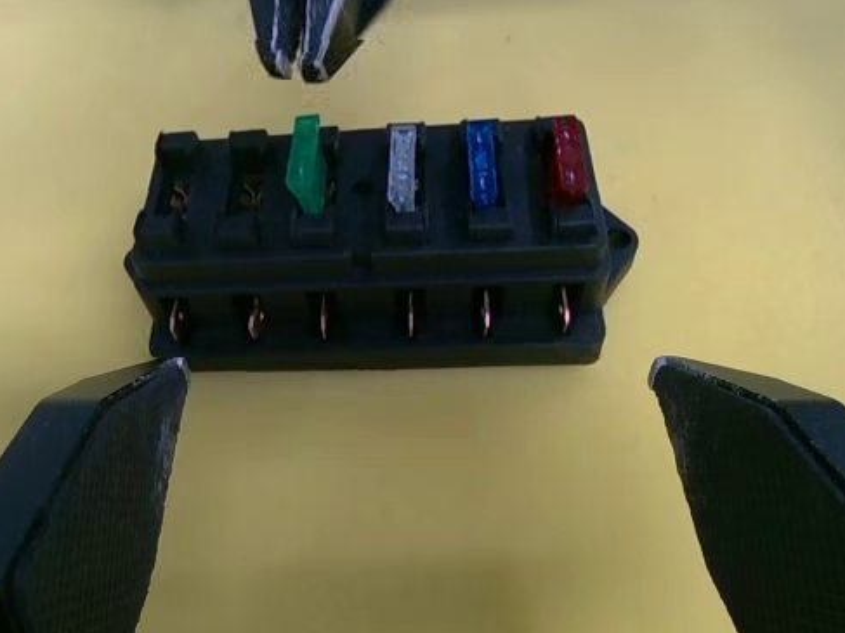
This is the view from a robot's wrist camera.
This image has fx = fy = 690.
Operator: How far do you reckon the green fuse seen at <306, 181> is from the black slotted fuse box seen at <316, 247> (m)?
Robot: ~0.012 meters
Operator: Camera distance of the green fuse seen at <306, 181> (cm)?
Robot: Close to 12.8 centimeters.
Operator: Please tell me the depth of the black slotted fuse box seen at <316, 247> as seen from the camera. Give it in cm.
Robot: Depth: 13.0 centimeters.
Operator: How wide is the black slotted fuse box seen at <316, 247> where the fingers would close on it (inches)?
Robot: About 1.9 inches.
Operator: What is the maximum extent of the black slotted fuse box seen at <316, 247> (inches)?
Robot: around 4.1 inches
